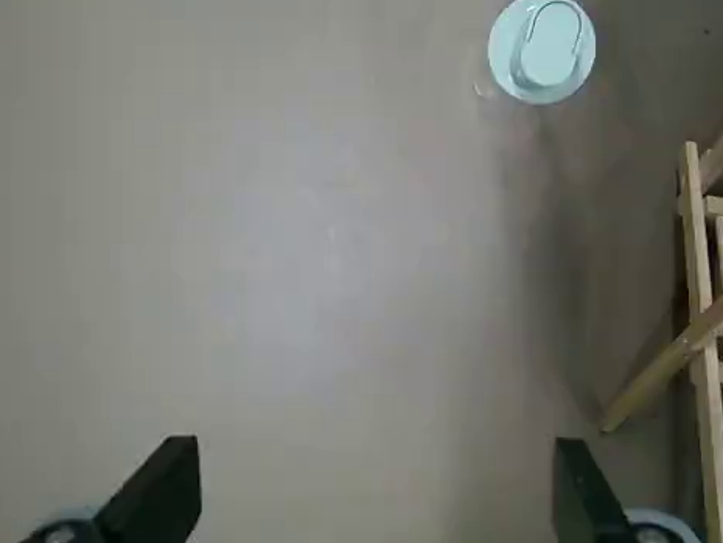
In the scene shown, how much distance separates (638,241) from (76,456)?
2.126 feet

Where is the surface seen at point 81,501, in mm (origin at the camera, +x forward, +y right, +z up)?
(720, -317, -262)

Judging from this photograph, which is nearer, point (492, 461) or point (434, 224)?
point (434, 224)

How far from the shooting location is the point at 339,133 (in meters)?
0.577

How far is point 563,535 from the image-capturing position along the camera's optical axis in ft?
0.417

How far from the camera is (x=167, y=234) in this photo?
626 mm

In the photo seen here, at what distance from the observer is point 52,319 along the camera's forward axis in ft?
2.185

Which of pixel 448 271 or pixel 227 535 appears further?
pixel 227 535

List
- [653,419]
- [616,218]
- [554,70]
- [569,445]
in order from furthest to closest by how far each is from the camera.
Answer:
[653,419], [616,218], [554,70], [569,445]

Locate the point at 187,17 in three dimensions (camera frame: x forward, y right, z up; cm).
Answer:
(56.4, -16.1, 23.5)

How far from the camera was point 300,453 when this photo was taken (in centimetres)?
67.8

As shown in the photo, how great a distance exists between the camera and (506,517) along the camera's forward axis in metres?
0.672

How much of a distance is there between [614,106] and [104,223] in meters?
0.513

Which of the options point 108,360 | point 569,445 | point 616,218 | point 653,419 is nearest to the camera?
point 569,445

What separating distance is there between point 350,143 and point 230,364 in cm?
26.8

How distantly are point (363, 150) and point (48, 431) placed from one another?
47.1 centimetres

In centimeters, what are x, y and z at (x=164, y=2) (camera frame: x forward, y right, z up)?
(56.3, -18.2, 24.9)

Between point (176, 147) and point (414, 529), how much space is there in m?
0.486

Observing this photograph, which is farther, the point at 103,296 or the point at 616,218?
the point at 103,296

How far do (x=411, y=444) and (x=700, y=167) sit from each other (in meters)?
0.404

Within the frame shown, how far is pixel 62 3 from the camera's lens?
0.575 metres

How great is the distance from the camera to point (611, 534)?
0.328ft

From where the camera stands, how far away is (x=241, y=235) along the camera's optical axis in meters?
0.618
